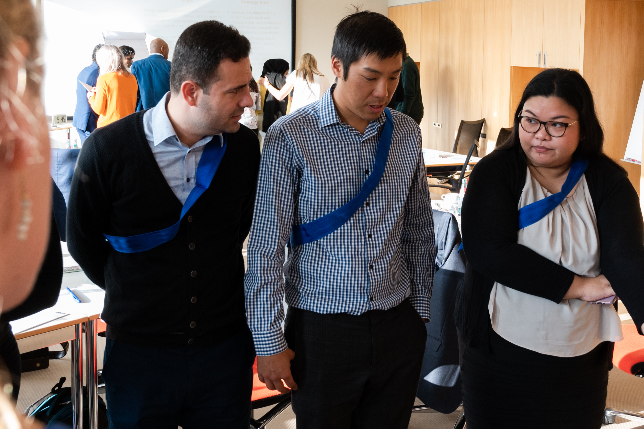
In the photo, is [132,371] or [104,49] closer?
[132,371]

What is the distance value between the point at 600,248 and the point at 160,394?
51.0 inches

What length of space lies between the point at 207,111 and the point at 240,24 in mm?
10100

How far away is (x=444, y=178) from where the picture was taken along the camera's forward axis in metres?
7.91

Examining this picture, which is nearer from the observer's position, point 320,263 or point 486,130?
point 320,263

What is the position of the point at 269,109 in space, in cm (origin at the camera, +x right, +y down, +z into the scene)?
(-62, -125, 984)

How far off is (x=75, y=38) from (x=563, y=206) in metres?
10.2

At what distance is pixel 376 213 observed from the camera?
232 cm

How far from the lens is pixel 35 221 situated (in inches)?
22.5

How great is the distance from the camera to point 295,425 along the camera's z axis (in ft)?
12.8

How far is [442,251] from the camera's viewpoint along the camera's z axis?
355 cm

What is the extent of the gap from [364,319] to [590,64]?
585 cm

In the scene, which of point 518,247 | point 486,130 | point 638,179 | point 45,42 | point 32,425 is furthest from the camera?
point 486,130

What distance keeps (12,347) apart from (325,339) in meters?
0.82

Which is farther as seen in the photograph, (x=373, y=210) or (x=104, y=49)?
(x=104, y=49)

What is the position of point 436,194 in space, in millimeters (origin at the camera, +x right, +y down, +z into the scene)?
(1143, -194, 8226)

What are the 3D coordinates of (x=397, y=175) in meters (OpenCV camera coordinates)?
(0.22, -0.11, 2.40)

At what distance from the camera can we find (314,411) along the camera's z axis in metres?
2.29

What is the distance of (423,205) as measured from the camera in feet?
8.19

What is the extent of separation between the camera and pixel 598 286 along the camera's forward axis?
224cm

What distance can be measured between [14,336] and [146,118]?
75 cm

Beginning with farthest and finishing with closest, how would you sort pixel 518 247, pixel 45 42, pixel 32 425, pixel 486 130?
pixel 486 130
pixel 518 247
pixel 45 42
pixel 32 425

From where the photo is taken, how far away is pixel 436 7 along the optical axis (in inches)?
414
